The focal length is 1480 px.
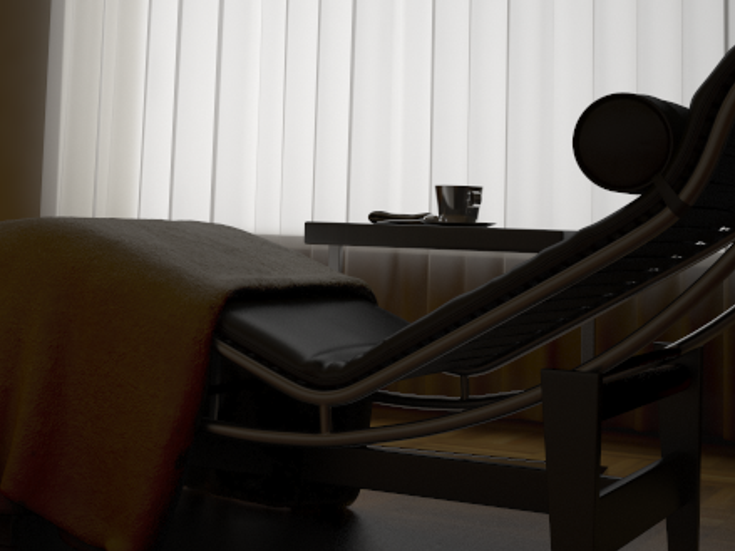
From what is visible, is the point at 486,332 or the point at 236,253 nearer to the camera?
the point at 486,332

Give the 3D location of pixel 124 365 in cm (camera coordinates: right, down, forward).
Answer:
(-36, 14, 223)

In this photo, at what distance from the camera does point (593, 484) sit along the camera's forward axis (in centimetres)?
196

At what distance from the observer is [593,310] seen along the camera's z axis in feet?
8.40

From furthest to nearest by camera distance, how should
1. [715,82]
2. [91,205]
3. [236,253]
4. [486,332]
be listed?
1. [91,205]
2. [236,253]
3. [486,332]
4. [715,82]

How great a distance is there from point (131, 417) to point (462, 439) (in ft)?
5.50

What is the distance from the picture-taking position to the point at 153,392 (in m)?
2.20

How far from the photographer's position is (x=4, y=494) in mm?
2251

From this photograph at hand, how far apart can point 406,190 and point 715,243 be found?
5.41 feet

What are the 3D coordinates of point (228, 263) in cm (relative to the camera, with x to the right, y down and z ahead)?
(-23, -2, 242)

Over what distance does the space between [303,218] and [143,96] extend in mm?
655

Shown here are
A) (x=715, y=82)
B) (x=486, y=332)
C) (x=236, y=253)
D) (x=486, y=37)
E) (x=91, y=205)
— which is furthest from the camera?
(x=91, y=205)

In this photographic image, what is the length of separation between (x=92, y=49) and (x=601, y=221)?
279cm

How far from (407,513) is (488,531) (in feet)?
0.59

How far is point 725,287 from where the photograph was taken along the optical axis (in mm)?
3706

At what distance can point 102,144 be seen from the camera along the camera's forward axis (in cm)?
443

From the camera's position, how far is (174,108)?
14.1 ft

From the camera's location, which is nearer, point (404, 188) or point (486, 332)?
point (486, 332)

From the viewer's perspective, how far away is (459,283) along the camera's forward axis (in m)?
4.01

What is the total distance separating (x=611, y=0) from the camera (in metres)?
3.82

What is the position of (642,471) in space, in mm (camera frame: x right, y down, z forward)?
(395, 279, 2300)

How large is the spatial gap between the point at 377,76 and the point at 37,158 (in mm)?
1236
